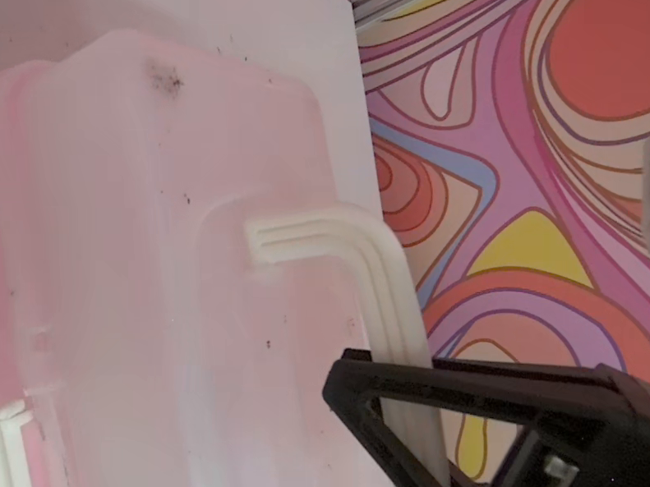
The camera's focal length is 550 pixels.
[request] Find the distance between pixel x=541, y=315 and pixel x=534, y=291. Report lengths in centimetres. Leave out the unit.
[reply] 2.5
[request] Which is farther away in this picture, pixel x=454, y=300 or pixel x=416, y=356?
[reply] pixel x=454, y=300
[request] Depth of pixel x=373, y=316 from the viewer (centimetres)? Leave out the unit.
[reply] 20.5
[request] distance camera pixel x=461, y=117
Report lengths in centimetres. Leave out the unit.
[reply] 75.5
